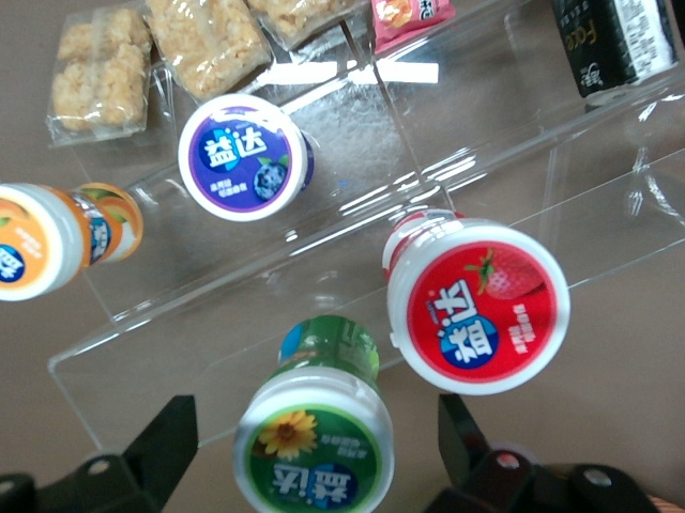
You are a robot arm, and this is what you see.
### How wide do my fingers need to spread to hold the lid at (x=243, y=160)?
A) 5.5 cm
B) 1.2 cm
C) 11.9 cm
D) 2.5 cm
A)

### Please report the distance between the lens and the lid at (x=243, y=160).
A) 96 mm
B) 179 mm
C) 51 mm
B)

